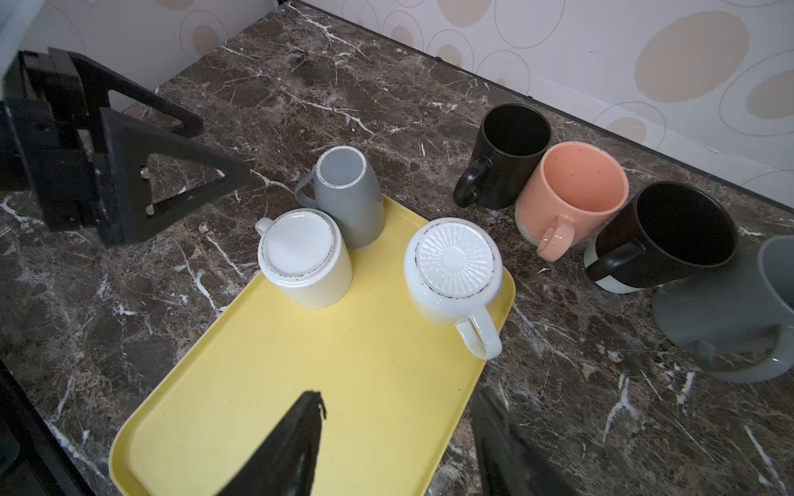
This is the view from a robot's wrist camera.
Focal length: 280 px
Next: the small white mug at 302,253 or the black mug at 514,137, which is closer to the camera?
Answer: small white mug
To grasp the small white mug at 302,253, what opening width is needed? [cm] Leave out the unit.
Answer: 8.2
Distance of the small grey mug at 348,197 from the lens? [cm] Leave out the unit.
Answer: 28.2
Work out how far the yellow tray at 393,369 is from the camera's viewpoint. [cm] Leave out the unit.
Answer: 29.9
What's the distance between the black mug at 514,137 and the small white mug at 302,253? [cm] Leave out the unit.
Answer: 29.5
